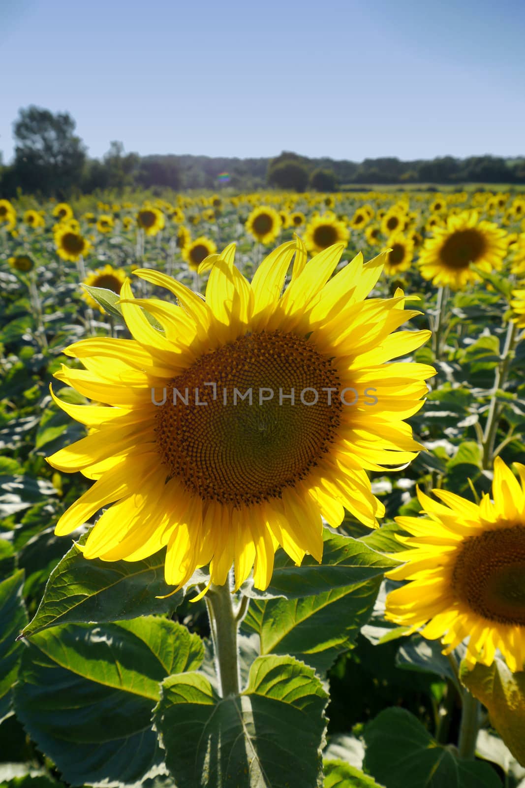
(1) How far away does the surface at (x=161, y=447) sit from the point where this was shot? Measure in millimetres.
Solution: I'd say 380 millimetres.
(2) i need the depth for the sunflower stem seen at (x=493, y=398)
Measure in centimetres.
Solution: About 92.8 centimetres.
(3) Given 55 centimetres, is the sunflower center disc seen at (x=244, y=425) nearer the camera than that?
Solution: Yes.
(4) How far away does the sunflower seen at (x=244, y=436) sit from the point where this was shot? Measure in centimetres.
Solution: I'd say 38.2 centimetres.
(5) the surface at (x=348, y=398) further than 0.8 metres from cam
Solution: No.
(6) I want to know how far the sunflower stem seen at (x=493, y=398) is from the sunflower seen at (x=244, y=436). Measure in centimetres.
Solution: I'd say 64.8 centimetres.
